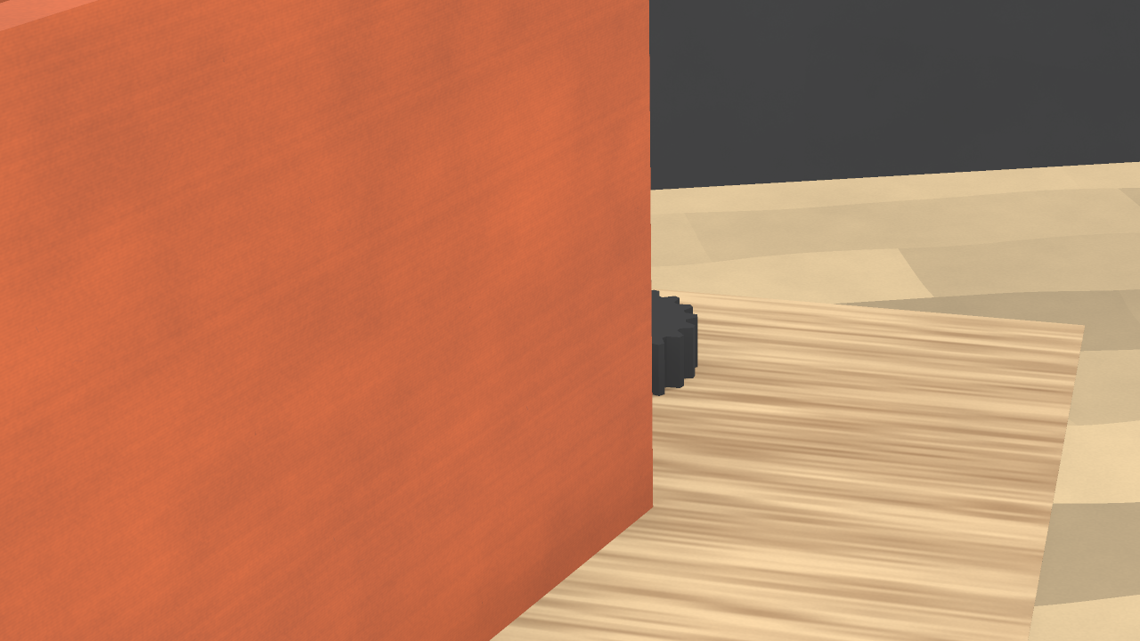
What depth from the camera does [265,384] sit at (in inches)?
15.86

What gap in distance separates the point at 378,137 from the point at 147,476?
8.3 cm

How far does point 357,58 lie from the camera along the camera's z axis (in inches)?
16.09

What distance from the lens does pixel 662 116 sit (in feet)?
3.572

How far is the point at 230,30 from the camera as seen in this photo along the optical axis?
37.6 cm

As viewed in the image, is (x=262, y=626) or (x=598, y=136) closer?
(x=262, y=626)

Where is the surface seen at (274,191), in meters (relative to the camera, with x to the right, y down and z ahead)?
(-0.053, -0.023, 0.395)

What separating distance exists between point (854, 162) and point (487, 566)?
0.660 meters

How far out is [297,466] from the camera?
0.416 m

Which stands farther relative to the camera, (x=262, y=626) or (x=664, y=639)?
(x=664, y=639)

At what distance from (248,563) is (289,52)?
9.6 cm

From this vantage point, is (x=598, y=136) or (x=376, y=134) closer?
(x=376, y=134)

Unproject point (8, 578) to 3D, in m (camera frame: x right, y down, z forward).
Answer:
(-0.091, 0.042, 0.353)

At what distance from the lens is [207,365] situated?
38.7 centimetres

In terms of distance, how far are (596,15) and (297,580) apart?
0.144 meters

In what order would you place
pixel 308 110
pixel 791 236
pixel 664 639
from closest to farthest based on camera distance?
pixel 308 110
pixel 664 639
pixel 791 236

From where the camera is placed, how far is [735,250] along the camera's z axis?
2.363 ft

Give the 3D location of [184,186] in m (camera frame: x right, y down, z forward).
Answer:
(-0.066, -0.023, 0.373)

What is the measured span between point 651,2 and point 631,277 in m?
0.568

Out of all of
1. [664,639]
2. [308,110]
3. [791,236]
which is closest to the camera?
[308,110]

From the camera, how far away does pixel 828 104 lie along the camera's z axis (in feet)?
3.598

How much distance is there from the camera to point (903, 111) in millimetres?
1103

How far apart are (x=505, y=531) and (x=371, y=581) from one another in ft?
0.166
